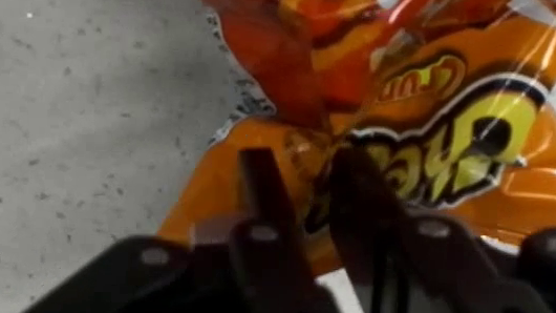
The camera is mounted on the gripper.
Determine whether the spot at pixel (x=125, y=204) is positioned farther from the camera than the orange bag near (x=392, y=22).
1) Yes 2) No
1
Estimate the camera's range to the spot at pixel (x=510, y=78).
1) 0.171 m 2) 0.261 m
1
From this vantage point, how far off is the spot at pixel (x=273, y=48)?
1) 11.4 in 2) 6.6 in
2
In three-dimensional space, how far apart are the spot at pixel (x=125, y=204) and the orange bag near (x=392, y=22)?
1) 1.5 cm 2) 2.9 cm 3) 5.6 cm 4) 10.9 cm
4
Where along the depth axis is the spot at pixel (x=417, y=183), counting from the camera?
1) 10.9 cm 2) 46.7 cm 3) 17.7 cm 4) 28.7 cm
3
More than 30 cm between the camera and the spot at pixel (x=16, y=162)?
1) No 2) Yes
1
